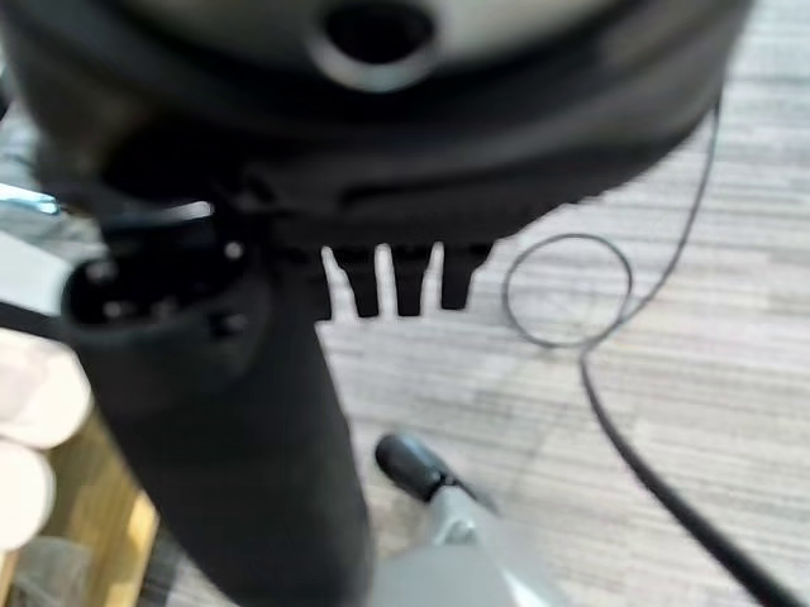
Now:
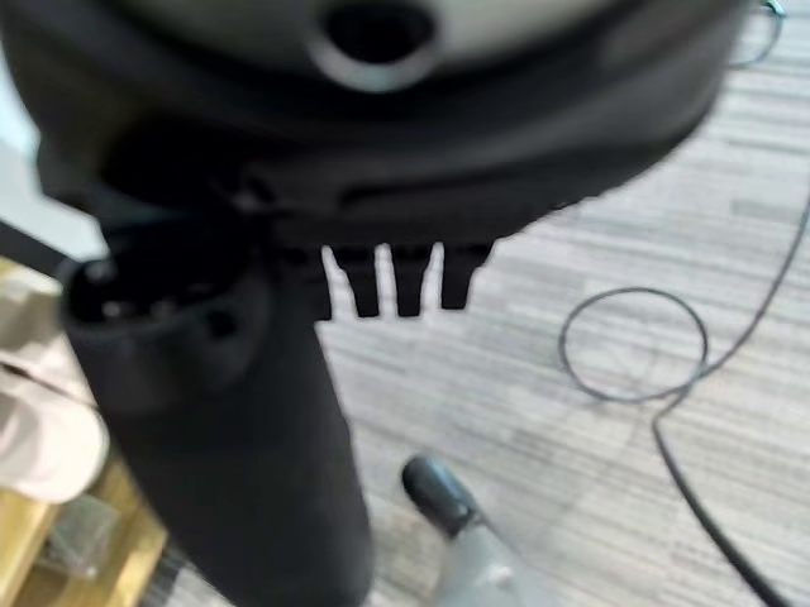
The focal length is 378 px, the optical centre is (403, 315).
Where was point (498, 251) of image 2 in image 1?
hidden
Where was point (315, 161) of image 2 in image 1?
on the gripper
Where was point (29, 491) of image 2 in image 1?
out of view
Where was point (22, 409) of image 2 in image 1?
out of view
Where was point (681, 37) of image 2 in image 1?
on the gripper
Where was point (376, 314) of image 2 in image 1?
on the gripper
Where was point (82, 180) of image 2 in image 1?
on the gripper
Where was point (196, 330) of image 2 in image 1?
on the gripper
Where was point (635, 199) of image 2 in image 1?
hidden
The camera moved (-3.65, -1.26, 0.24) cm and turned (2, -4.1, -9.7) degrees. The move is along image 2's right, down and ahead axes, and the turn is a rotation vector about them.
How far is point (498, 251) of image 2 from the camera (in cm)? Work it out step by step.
Same point in image 1: hidden, so can't triangulate
Estimated depth ~ 63.3 cm
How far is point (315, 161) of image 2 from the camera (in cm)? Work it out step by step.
Same point in image 1: it moves with the camera, so can't triangulate
Estimated depth ~ 5.0 cm
